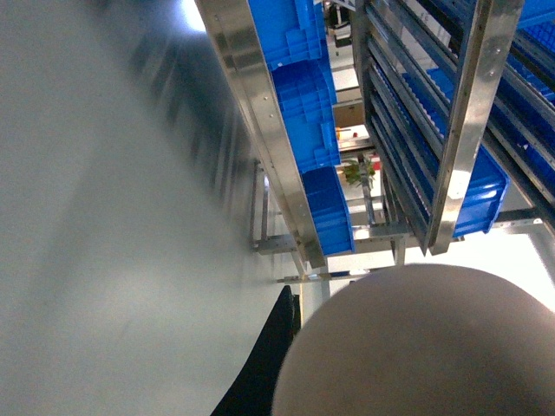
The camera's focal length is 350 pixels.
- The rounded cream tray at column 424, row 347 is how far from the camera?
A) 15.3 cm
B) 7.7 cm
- B)
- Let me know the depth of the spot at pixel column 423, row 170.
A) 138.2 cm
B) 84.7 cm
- A)
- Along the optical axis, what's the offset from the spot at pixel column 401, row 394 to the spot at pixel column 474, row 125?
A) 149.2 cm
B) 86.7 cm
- B)
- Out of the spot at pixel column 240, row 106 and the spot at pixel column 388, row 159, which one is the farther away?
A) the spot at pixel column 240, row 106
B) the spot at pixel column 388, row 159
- B)
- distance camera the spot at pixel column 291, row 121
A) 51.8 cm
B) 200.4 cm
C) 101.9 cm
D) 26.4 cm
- C)
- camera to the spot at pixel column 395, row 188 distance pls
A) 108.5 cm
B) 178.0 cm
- B)
